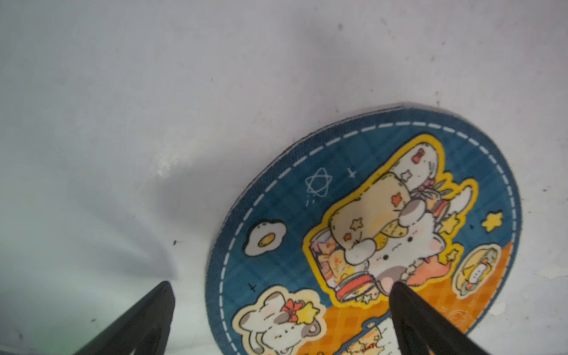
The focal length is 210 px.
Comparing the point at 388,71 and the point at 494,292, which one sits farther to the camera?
the point at 494,292

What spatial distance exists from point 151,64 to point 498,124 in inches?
5.92

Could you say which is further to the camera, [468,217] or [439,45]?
[468,217]

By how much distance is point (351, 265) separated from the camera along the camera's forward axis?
111 millimetres

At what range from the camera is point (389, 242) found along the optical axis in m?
0.110

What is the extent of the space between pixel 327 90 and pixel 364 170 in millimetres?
37

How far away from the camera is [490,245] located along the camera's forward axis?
0.124 meters

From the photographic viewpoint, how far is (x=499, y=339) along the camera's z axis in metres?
0.161

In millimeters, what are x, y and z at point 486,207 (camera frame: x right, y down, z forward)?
(109, 15, 114)

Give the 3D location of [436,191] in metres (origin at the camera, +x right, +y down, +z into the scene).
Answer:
(0.075, 0.007, 0.105)

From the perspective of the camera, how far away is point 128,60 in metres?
0.069

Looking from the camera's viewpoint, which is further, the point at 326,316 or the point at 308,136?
the point at 326,316

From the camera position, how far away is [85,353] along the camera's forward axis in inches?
2.35

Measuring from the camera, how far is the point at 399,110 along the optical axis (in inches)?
3.50

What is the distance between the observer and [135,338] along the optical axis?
71 mm

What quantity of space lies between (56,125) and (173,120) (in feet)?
0.123

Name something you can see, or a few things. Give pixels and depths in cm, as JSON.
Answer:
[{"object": "blue-and-orange coaster", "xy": [364, 216], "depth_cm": 10.3}]

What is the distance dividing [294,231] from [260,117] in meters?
0.051
